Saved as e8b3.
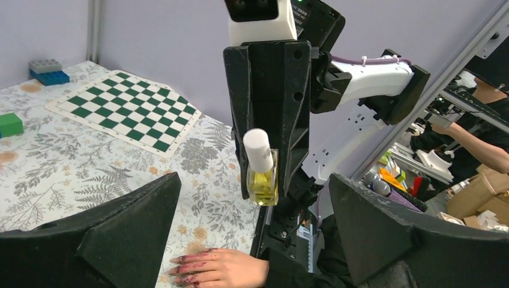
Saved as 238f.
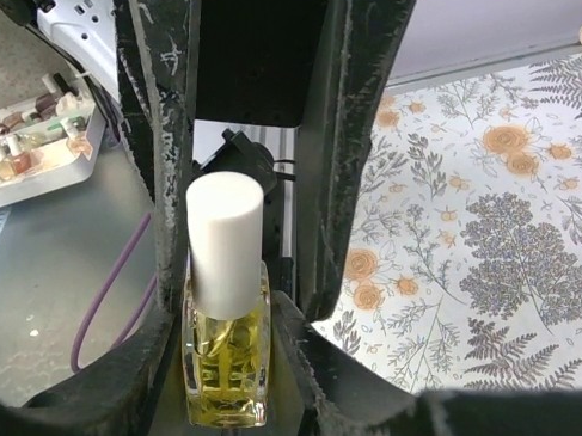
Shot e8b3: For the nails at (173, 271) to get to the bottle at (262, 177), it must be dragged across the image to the right.
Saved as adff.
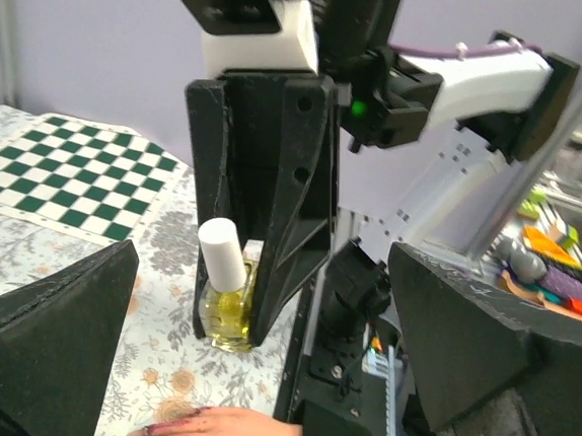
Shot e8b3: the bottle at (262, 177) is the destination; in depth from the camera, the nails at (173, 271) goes closer
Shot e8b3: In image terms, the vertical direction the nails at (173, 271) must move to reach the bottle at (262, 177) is up.
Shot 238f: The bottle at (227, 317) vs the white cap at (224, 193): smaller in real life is the white cap.
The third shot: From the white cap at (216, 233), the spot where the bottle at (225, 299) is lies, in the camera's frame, 0.2cm to the right, 3.0cm down and 1.4cm forward.
